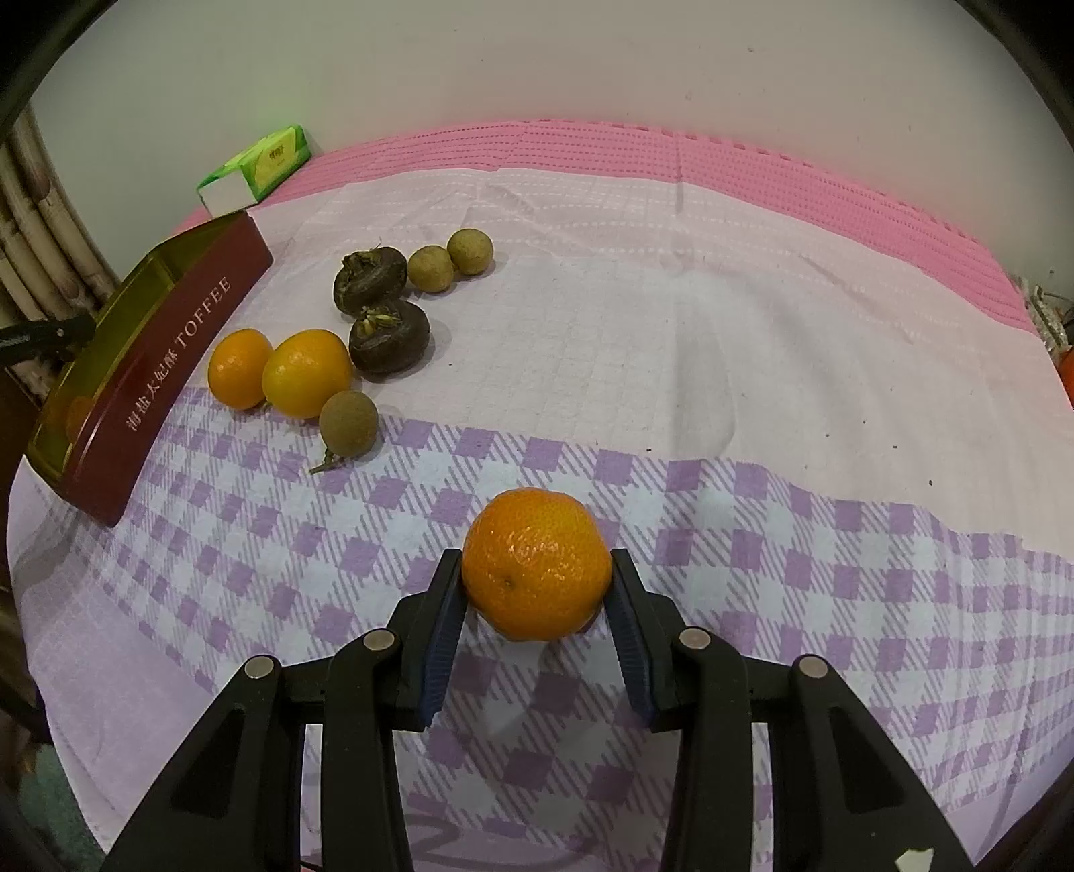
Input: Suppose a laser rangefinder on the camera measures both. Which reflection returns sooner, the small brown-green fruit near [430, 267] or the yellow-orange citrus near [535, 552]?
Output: the yellow-orange citrus
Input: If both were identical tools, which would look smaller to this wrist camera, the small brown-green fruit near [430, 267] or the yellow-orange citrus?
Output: the small brown-green fruit
